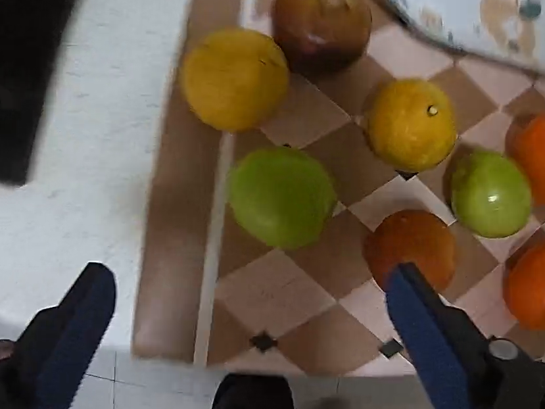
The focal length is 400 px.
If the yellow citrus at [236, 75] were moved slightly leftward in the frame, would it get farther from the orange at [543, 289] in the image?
Yes
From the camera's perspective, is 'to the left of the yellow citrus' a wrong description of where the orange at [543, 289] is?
Yes
